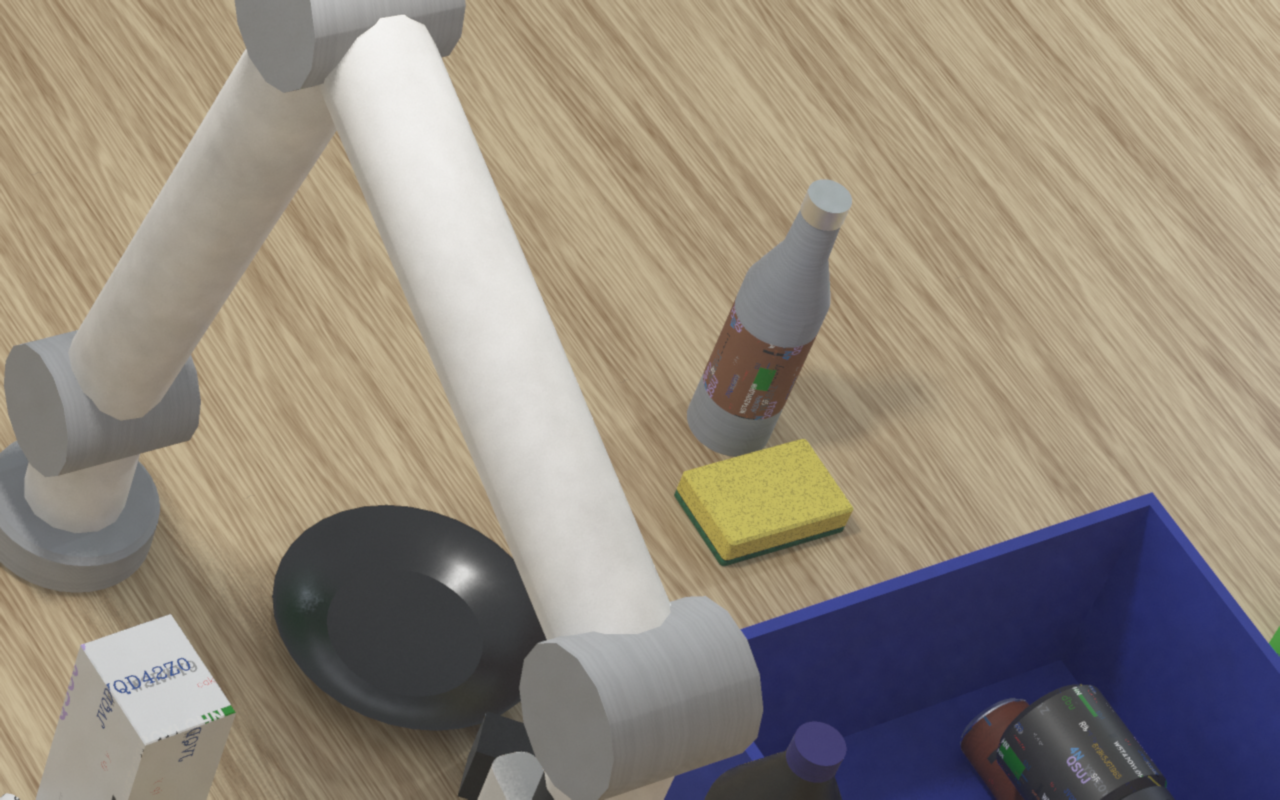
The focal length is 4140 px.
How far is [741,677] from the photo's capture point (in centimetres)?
207.5

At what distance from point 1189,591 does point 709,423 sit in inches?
14.26

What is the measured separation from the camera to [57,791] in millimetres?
2426

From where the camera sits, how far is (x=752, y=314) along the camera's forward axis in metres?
2.749

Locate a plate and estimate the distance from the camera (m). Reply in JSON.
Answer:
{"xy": [406, 616], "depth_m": 2.663}

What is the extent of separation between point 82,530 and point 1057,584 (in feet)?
2.069

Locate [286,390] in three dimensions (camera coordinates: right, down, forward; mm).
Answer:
(-236, -6, 2767)

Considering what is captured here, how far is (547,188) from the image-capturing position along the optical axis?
296.3 cm

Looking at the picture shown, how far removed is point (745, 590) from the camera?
9.067 feet

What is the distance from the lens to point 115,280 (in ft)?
7.943

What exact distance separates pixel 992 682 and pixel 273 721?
0.498 metres

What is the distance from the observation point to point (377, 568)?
2.682m

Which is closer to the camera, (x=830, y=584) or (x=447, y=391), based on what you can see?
(x=447, y=391)

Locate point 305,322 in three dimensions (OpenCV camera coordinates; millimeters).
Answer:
(-227, -53, 2813)

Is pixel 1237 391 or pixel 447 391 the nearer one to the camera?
pixel 447 391

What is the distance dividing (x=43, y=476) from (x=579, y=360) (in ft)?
1.462

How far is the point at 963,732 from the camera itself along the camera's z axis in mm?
2695

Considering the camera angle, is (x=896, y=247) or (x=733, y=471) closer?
(x=733, y=471)
